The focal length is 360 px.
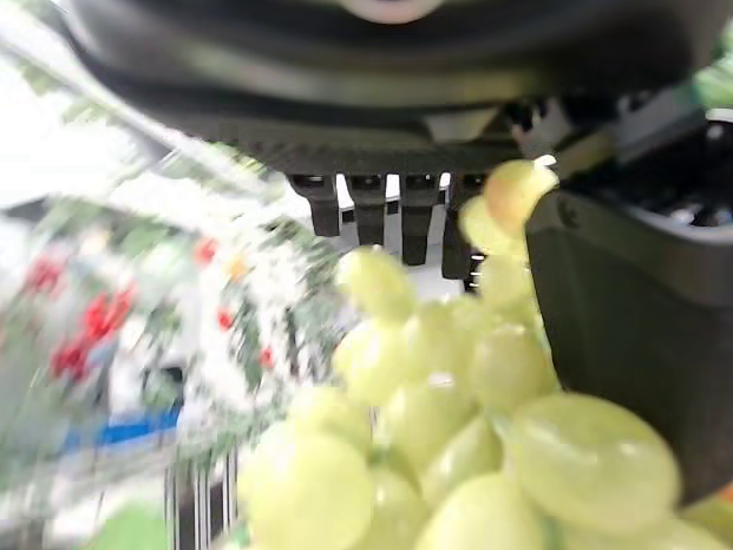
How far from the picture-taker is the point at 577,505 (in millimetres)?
61

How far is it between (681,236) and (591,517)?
0.165 ft

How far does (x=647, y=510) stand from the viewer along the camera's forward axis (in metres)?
0.058

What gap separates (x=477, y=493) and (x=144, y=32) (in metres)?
0.093

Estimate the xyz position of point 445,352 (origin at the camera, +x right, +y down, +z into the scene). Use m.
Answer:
(0.022, 0.021, 0.097)

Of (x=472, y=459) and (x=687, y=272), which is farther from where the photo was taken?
(x=472, y=459)

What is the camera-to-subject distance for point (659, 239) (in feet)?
0.174

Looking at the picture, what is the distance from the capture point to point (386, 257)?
0.411ft

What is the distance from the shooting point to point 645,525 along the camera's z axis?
59mm

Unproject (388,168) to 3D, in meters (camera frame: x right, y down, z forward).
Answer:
(0.005, -0.023, 0.078)

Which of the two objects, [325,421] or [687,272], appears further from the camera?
[325,421]

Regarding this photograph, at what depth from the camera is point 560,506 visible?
0.062m

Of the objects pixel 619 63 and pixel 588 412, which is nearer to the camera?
pixel 619 63

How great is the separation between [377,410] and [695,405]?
0.220 feet

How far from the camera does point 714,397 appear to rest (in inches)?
2.20

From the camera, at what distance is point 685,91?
0.153 ft

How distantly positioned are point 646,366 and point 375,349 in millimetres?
66

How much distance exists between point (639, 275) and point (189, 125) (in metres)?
0.078

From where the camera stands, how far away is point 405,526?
0.071 meters

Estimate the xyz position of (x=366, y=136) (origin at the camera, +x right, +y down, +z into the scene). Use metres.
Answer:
(0.000, -0.024, 0.062)
